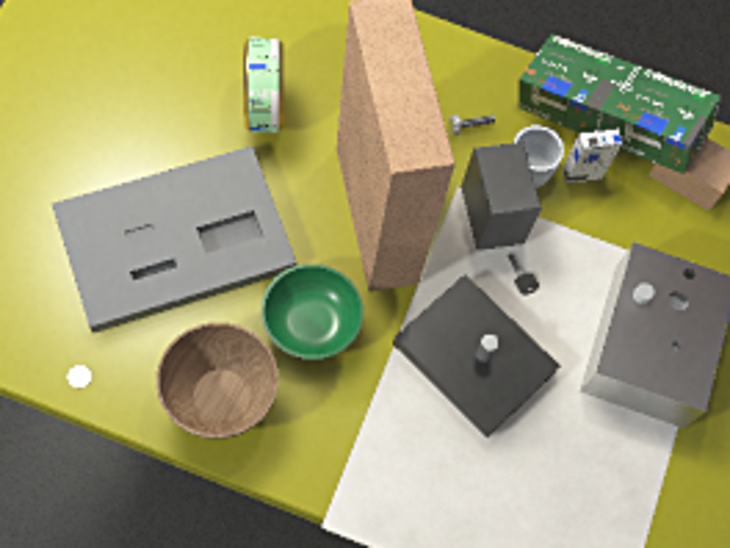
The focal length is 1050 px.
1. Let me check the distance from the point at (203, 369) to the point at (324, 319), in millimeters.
117 mm
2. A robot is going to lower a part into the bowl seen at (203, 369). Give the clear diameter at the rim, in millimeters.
95 mm
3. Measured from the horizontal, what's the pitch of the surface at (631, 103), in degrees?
14°
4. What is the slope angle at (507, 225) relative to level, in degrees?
88°
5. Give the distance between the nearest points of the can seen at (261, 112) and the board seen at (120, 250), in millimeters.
12 mm
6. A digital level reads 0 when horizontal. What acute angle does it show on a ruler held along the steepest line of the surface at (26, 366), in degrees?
0°
